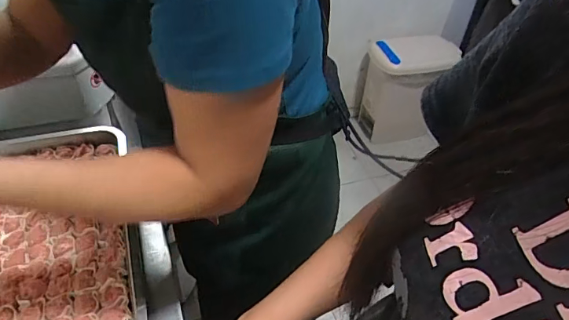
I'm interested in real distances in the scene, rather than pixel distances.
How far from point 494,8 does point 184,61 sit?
174.6cm

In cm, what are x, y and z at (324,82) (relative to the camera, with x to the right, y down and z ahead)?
(5.2, -9.9, 56.1)

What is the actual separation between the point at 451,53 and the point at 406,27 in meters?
0.207

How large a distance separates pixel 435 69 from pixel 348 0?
17.45 inches

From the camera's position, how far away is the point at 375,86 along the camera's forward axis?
1848mm

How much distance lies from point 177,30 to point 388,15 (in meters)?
1.549

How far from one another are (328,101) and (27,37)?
40.4 cm

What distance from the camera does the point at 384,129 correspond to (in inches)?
73.43

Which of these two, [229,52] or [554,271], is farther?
[229,52]

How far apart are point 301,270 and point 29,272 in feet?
1.116

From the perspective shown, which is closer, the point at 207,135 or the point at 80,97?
the point at 207,135

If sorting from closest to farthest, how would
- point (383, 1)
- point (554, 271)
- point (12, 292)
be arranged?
point (554, 271)
point (12, 292)
point (383, 1)

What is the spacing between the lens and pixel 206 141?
0.365m

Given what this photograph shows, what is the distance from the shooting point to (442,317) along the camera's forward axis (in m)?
0.213

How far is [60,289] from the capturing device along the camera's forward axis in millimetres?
518

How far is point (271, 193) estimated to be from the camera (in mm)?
584

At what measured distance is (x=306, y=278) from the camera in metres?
0.424

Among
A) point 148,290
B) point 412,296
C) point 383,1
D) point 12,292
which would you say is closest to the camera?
point 412,296

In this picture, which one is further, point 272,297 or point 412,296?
point 272,297

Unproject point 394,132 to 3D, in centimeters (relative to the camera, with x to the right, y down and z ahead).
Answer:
(47.1, -12.0, 188.6)

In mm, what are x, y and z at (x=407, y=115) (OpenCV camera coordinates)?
(517, -187, 1846)

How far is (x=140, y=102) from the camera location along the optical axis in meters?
0.505

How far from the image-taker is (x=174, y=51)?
0.343 metres
